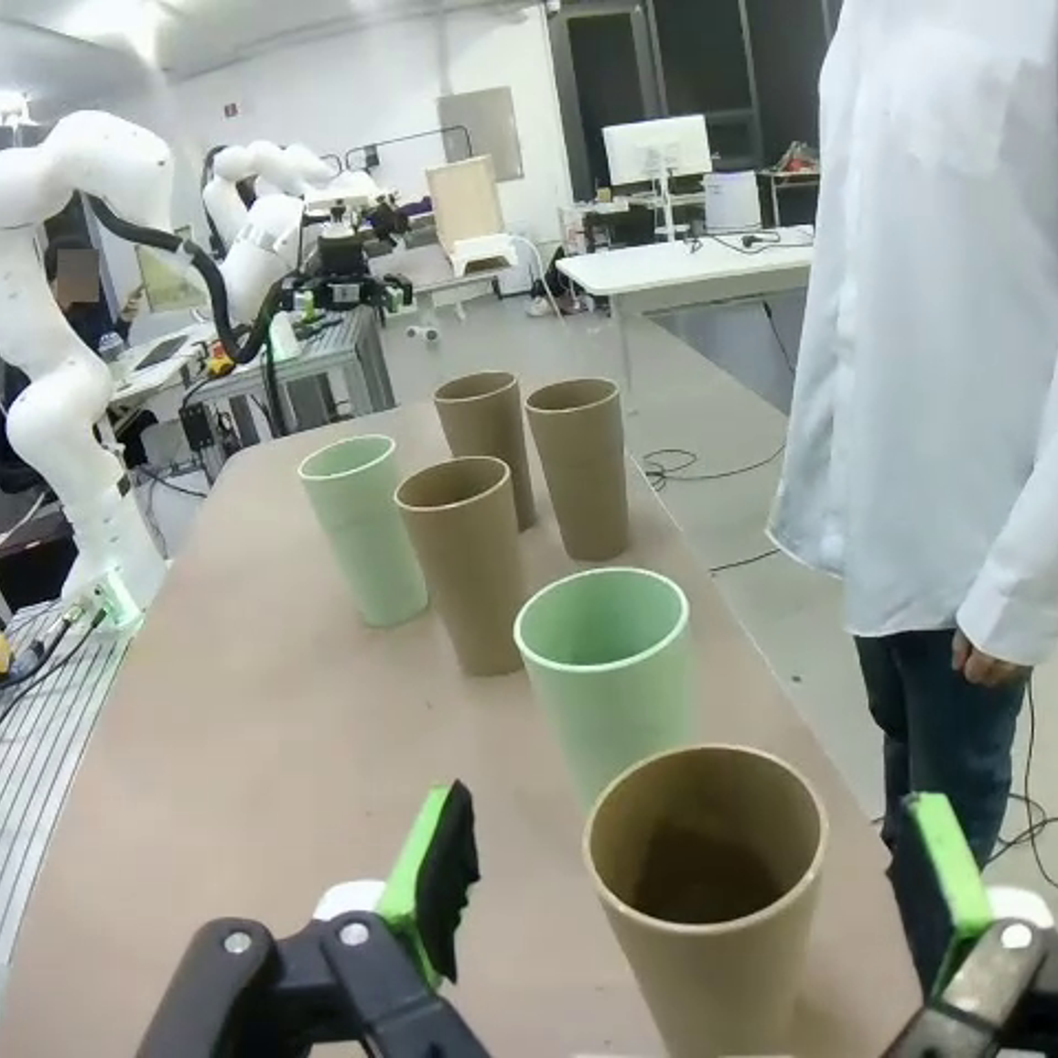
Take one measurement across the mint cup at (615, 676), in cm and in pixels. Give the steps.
Physical size: about 7.9 cm
Opposite edges: (543, 707), (689, 646)
Size in pixels = sqrt((689 - 543)^2 + (707 - 646)^2) = 158 px
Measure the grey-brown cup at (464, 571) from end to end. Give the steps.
Physical size: about 17.0 cm
Opposite edges: (449, 462), (480, 674)
Size in pixels = sqrt((480 - 449)^2 + (674 - 462)^2) = 214 px
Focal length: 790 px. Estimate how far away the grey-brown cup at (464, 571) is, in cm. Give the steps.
Distance = focal length * physical size / size in pixels = 790 * 17.0 / 214 = 62.8 cm
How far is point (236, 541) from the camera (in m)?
0.916
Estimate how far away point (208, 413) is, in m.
2.385
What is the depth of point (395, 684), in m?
0.628
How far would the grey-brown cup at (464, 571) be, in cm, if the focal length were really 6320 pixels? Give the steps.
Distance = focal length * physical size / size in pixels = 6320 * 17.0 / 214 = 502.1 cm
